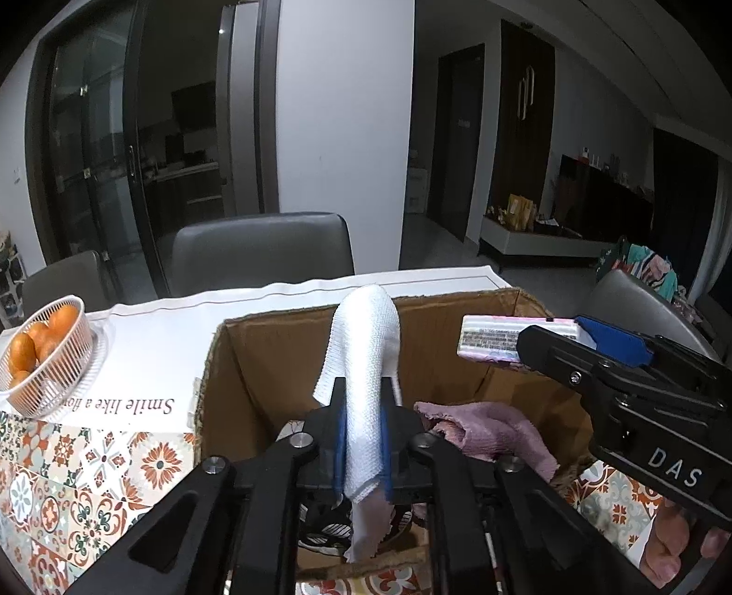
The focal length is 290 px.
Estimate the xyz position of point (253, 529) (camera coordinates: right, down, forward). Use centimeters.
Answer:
(-2.3, 4.7, 4.1)

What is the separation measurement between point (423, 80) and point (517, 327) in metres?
3.679

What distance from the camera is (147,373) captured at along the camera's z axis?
11.64 inches

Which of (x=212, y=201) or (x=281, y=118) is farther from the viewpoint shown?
(x=212, y=201)

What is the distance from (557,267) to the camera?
2374 mm

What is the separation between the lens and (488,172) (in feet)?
7.040

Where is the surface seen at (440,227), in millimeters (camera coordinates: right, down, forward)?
(843, -807, 3121)

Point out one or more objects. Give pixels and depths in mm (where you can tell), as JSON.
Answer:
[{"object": "table", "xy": [134, 351], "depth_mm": 327}, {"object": "open cardboard box", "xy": [273, 351], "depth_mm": 182}, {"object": "patterned tile mat", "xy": [78, 481]}, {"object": "folded white cloth", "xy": [366, 369], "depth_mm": 100}]

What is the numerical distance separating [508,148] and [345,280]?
226.0 cm

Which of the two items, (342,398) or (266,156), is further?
(266,156)

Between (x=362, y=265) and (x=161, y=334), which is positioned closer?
(x=161, y=334)

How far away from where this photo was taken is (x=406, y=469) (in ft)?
0.214

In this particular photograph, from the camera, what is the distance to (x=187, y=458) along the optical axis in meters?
0.211

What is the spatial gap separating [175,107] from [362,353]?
145.89 inches

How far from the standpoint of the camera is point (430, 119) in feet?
9.428

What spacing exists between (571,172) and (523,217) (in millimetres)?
879

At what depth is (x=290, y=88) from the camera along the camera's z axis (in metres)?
0.911

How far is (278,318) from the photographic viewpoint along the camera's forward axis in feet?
0.563
